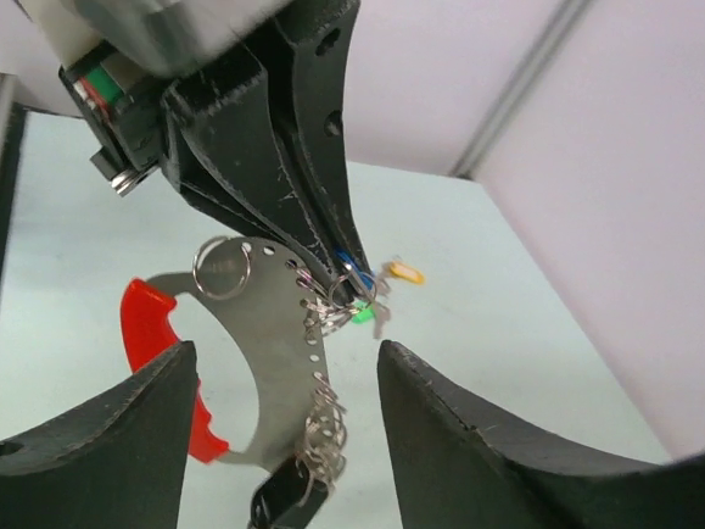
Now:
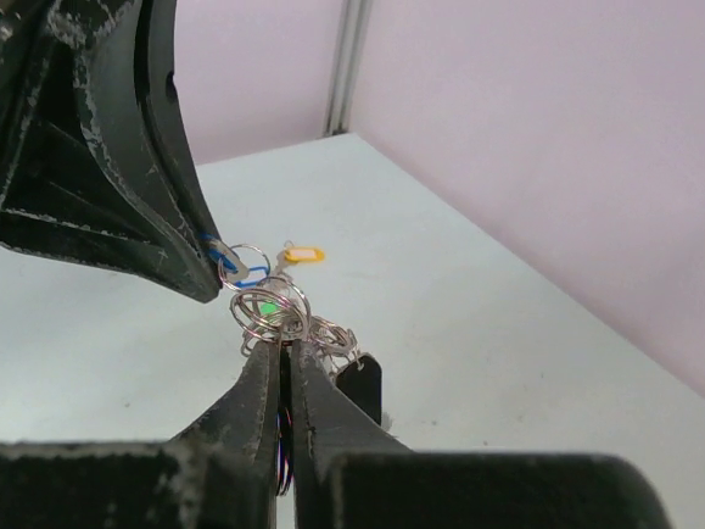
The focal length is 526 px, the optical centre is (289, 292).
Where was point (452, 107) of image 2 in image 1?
[587, 195]
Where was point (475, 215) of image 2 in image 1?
[569, 300]
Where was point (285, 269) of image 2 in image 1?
[386, 279]
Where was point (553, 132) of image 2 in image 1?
[680, 252]
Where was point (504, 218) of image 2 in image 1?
[597, 314]
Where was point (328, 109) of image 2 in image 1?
[464, 153]
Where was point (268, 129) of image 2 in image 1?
[404, 151]
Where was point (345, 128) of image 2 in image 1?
[472, 176]
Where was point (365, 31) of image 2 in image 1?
[530, 96]
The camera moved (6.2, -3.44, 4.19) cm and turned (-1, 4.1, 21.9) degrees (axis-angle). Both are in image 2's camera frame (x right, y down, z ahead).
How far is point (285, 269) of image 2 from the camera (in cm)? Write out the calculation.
Same point in image 1: (386, 279)
Lens distortion: small
Corrected for the turn = (386, 279) rotated by (1, -4.1, -21.9) degrees = (335, 242)
Parallax in x = 335 - 285 = 50 px
Pixels from centre = 335 - 289 = 46 px
Depth = (focal length × move right - pixels from centre × move ahead) / parallax = (526 × 6.2 - 46 × 4.19) / 50 = (3261.2 - 192.74) / 50 = 3068.46 / 50 = 61.4 cm
